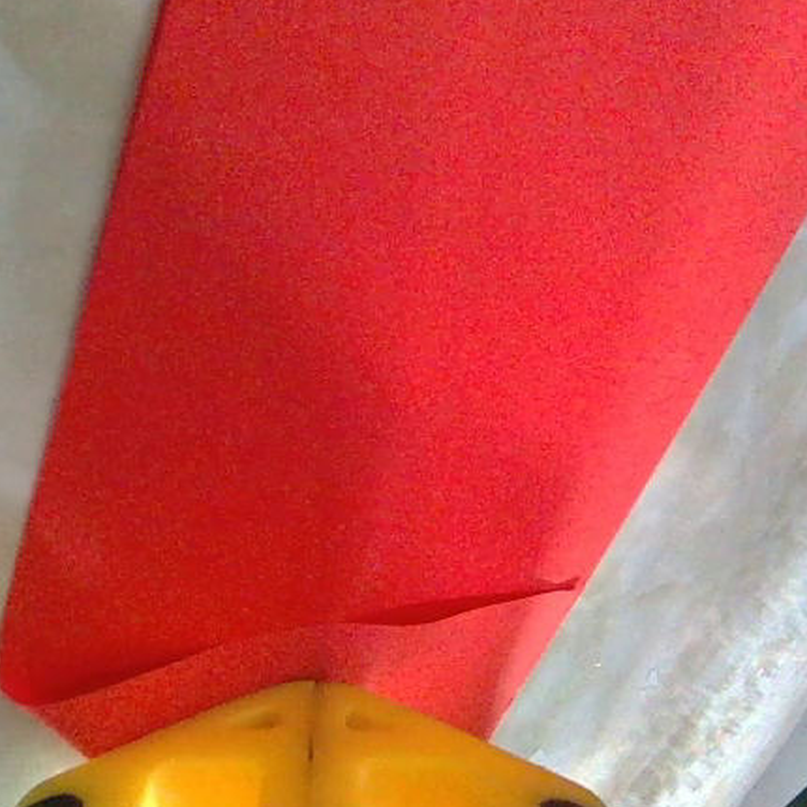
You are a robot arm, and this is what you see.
Q1. The red paper @ 438,250 sideways from the fingers: how far? Use meters. No need to be exact.
A1. 0.01 m to the right.

Q2. camera to the red paper @ 438,250 distance pls
(a) 0.07 m
(b) 0.13 m
A2. a

